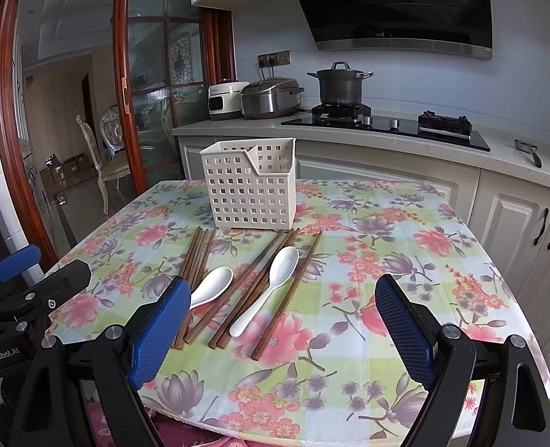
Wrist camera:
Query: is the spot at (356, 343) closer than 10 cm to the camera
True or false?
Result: false
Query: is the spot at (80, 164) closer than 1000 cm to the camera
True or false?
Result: true
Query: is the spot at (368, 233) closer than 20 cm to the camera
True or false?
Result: false
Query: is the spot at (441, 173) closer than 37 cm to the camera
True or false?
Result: false
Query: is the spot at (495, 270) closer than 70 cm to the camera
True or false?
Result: true
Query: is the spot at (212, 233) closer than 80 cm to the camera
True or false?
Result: true
